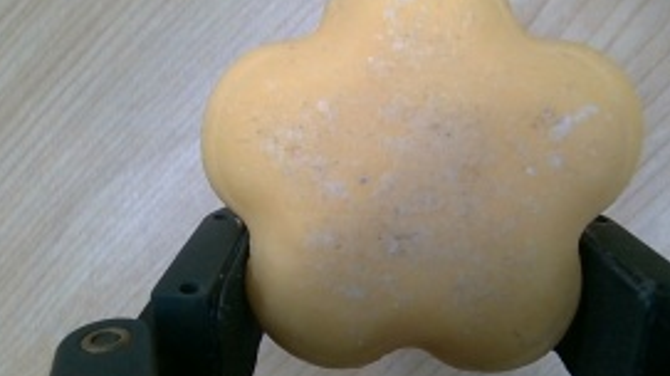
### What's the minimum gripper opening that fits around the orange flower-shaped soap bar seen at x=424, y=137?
The orange flower-shaped soap bar seen at x=424, y=137 is roughly 0.052 m across.

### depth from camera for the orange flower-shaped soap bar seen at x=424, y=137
The estimated depth of the orange flower-shaped soap bar seen at x=424, y=137 from the camera is 0.061 m.

